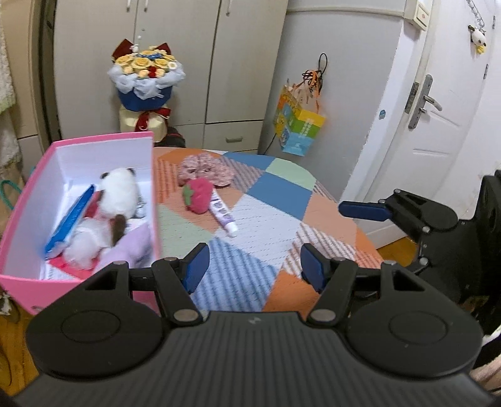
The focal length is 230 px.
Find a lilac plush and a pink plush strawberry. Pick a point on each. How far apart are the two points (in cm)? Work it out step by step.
Lilac plush: pixel (133, 246), depth ≈ 23.4 cm
Pink plush strawberry: pixel (197, 191), depth ≈ 39.4 cm
Offset across the image ≈ 7.5 cm
Depth offset = 39.4 − 23.4 = 16.0 cm
Straight-line distance = √(offset across the image² + depth offset²) = √(7.5² + 16.0²) = 17.7 cm
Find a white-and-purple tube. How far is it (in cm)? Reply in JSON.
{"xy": [218, 207], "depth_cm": 41.6}
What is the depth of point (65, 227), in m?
0.243
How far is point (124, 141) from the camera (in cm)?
36.5
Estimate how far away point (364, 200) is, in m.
0.912
